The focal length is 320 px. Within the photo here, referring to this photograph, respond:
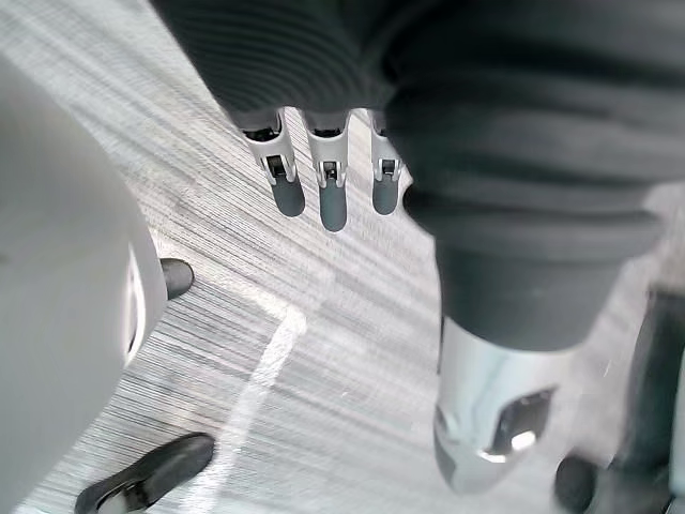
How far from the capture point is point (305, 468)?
1.849 feet

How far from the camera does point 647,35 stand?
0.031 m

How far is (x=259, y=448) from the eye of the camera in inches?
21.06

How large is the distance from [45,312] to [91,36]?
52.2 cm

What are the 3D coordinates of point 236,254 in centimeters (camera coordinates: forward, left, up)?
(51.8, 18.9, 1.9)

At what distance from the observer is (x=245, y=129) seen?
0.105 metres

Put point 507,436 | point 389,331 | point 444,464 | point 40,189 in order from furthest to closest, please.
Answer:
point 389,331 → point 40,189 → point 444,464 → point 507,436

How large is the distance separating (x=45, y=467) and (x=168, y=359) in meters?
0.361

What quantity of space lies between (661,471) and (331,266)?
102.3 centimetres

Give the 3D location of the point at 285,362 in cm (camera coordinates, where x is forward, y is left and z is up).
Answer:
(55.1, 11.6, -16.6)

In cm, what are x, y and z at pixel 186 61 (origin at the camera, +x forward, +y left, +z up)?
(49.0, 25.3, 31.1)

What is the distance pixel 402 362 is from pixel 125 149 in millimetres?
585

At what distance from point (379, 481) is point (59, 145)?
691mm

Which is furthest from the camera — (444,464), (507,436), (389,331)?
(389,331)

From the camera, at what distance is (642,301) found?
3.401 feet

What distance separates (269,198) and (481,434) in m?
0.525

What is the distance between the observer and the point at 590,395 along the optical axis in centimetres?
89.3

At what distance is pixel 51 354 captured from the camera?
12.7cm

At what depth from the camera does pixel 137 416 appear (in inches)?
18.45

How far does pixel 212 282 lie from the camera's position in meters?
0.505

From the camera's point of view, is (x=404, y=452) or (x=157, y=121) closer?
(x=157, y=121)
